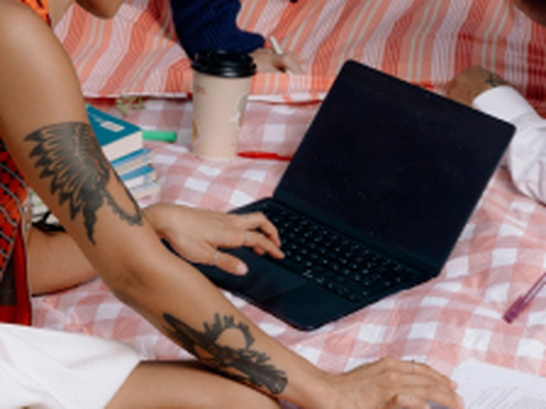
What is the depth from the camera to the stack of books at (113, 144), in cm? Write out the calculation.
Edge pixels: (27, 210), (155, 169)
Real size parallel to the image plane ≈ 33.0 cm
Size in pixels = √((155 - 27)² + (210 - 169)²) = 134 px
Focal length ≈ 1450 px
Distance from the camera = focal length × real size / size in pixels = 1450 × 33.0 / 134 = 357.1 cm
